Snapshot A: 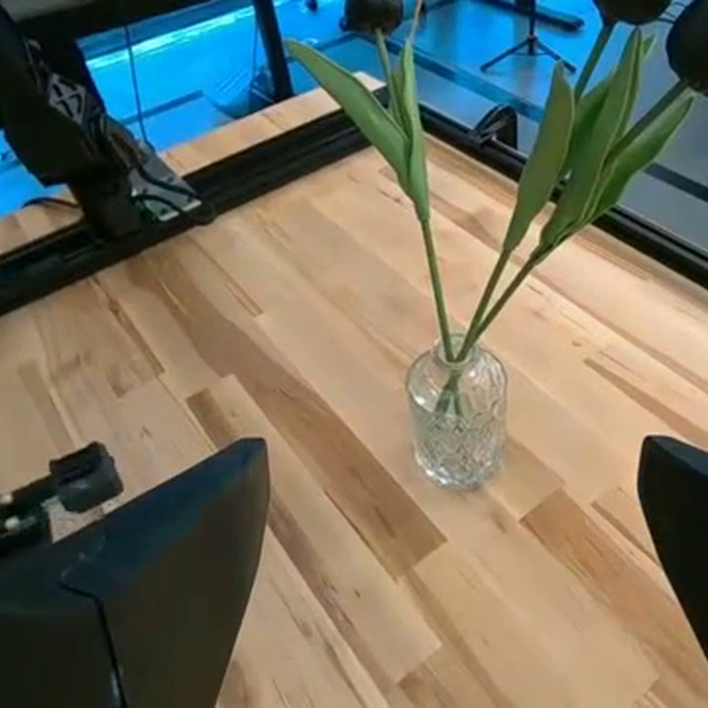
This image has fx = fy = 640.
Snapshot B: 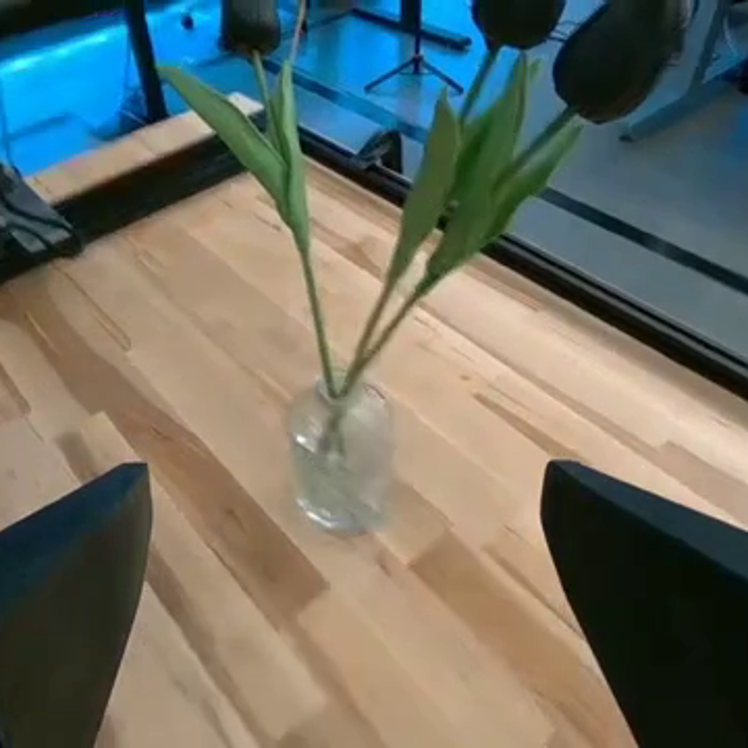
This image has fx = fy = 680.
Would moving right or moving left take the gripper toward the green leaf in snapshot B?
Left
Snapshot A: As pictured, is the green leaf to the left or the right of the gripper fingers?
Right
